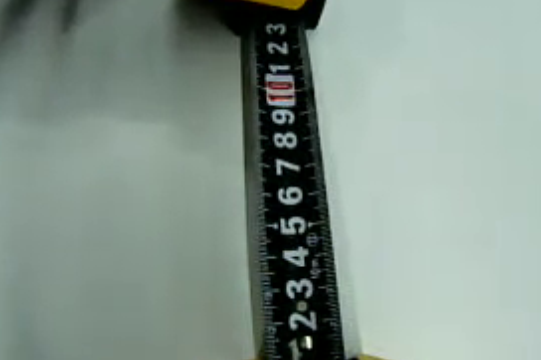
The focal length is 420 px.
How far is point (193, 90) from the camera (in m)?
0.166
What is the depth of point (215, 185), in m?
0.151
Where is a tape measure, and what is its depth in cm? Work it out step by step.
Pixel: (293, 251)
Opposite edges: (249, 213), (326, 204)
Apparent span = √((326 − 249)² + (213 − 204)²) = 78 px
Real span ≈ 2.3 cm
Depth = focal length × real span / apparent span = 420 × 2.3 / 78 = 12.4 cm
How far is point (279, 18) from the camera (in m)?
0.162
